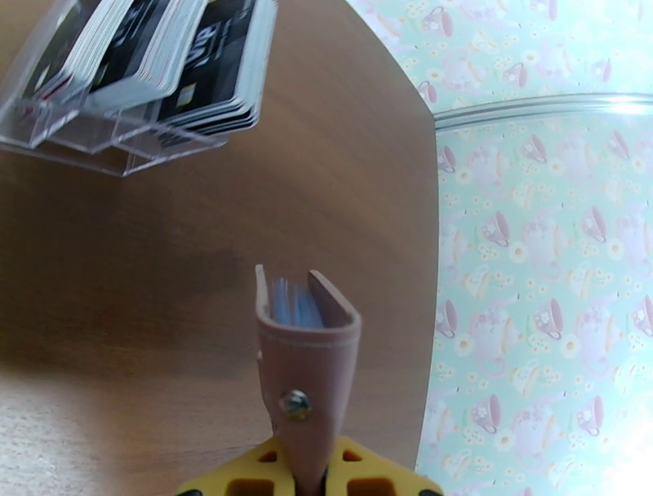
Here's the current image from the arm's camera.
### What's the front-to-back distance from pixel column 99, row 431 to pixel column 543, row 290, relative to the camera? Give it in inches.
Subtracting the depth of pixel column 99, row 431 from that of pixel column 543, row 290 gives 14.0 inches.

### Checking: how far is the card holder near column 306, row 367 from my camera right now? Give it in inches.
The camera sees the card holder near column 306, row 367 at a depth of 2.5 inches.

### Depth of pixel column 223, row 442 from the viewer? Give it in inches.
Looking through the camera, pixel column 223, row 442 is about 8.0 inches away.

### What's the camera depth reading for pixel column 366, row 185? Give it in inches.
Relative to the camera, pixel column 366, row 185 sits at a depth of 14.3 inches.

